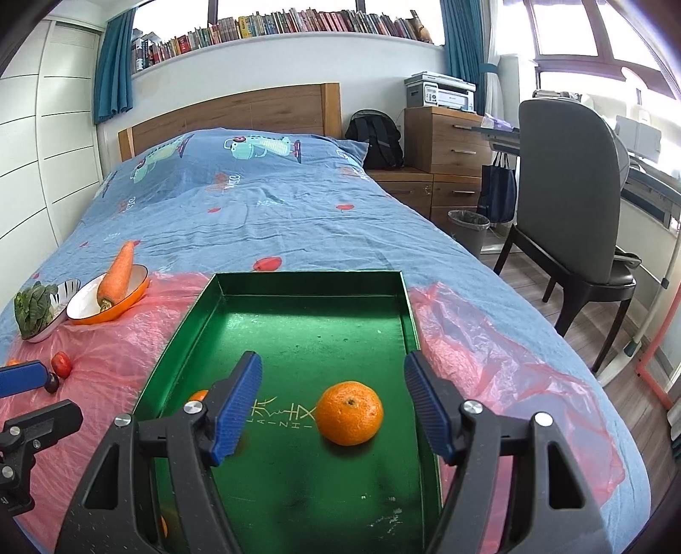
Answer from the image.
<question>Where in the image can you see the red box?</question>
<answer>I can't tell, because I don't see any red box.</answer>
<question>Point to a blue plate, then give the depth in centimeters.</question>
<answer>This image doesn't seem to have a blue plate in it.</answer>
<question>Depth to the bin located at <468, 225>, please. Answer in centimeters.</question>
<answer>114.2 centimeters</answer>
